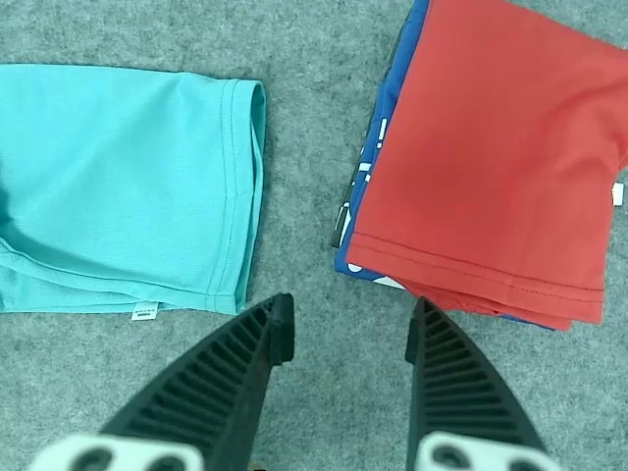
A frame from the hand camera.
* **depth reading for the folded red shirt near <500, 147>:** 25.0cm
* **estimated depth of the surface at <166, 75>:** 27.1cm
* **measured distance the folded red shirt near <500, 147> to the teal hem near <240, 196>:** 15.6cm
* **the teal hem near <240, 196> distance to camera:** 27.7cm
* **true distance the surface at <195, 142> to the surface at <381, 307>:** 15.9cm
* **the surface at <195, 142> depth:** 27.8cm
